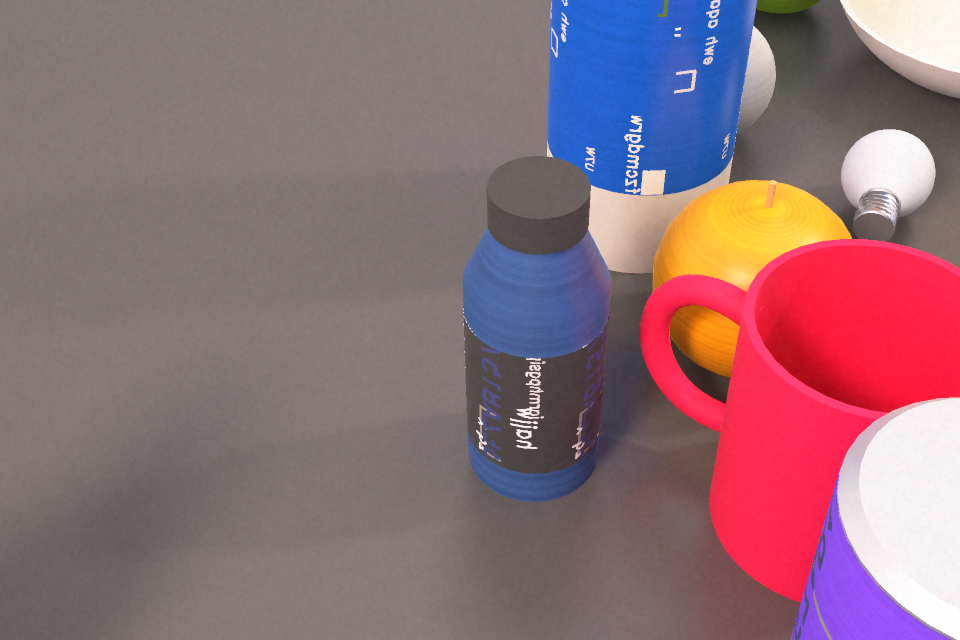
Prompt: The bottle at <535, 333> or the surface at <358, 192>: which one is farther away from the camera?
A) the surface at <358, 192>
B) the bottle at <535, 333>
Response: A

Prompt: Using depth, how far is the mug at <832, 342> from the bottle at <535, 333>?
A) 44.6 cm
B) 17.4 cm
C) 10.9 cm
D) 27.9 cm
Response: C

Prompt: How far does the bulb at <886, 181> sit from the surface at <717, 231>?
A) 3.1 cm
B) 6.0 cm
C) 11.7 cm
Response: C

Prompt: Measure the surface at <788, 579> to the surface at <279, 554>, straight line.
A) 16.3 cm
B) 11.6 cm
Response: A

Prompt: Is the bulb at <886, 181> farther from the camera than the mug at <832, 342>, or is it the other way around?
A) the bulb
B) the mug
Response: A

